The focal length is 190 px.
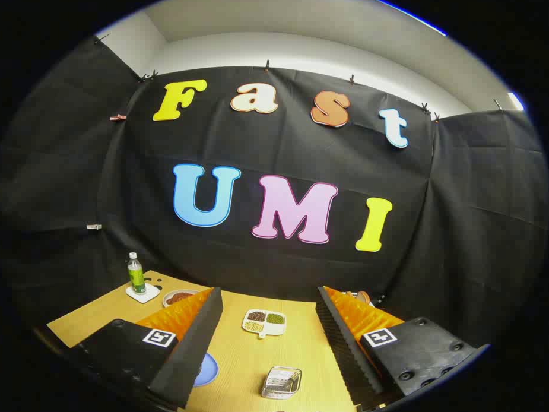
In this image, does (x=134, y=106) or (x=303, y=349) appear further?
(x=134, y=106)

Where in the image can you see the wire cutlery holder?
[281, 383]

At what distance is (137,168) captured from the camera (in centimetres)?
84.0

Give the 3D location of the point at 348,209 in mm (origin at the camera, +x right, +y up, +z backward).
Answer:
(339, -15, -846)

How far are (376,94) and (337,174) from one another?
2.022ft

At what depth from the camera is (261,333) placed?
52.9 centimetres

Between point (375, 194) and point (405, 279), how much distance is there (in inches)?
22.87

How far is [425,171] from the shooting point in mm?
820

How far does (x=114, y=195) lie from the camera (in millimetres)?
842

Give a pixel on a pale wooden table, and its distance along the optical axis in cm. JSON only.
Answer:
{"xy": [298, 354], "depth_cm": 43.0}

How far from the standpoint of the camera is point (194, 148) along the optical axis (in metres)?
0.830

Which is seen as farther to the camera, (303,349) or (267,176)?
(267,176)

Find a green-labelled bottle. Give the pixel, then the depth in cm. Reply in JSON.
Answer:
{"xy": [136, 273], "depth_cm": 60.1}

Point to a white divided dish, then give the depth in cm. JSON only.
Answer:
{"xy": [263, 322], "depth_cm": 60.7}

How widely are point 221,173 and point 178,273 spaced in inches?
25.28

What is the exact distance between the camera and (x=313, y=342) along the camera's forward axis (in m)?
0.495

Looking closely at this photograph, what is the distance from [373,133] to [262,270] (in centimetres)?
93.9

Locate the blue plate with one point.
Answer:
(207,369)

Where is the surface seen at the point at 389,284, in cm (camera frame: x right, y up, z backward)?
(65.1, -49.6, -87.8)

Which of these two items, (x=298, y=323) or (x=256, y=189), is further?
(x=256, y=189)

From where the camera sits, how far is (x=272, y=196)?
84.6 cm

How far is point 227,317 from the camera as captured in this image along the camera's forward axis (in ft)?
2.059
